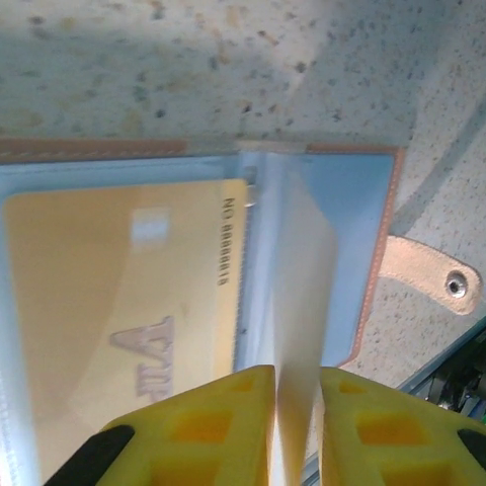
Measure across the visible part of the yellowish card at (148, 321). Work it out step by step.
Actual size ≈ 5.5 cm
Edge pixels: (22, 338), (237, 310)
Apparent size = sqrt((237 - 22)^2 + (338 - 310)^2) = 217 px
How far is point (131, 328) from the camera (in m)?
0.10
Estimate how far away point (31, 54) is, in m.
0.07
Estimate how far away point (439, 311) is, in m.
0.29
